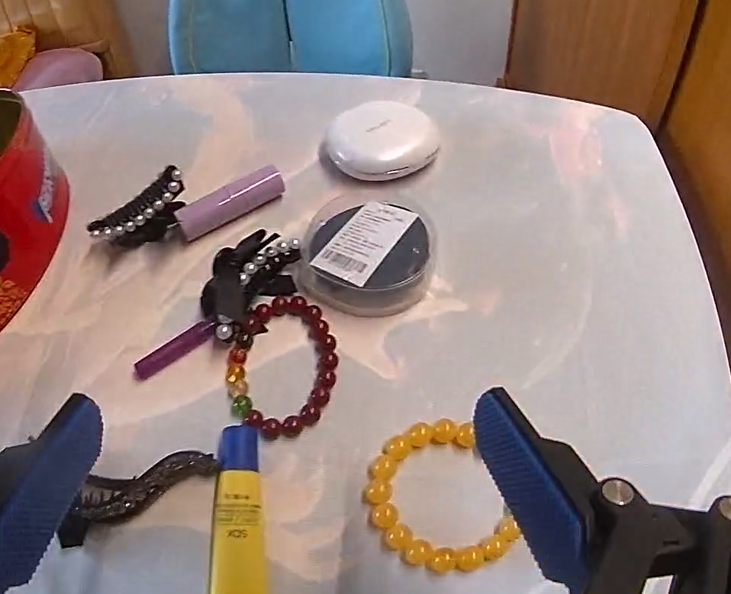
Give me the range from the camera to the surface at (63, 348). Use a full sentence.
From the lens, the surface at (63, 348) is about 243 mm away.
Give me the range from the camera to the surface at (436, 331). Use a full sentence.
From the lens, the surface at (436, 331) is about 254 mm away.
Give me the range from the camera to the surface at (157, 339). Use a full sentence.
From the lens, the surface at (157, 339) is about 249 mm away.
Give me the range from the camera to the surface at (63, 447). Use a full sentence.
From the lens, the surface at (63, 447) is about 83 mm away.
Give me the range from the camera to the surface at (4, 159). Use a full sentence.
From the lens, the surface at (4, 159) is about 221 mm away.
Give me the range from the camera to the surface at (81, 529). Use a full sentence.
From the lens, the surface at (81, 529) is about 176 mm away.
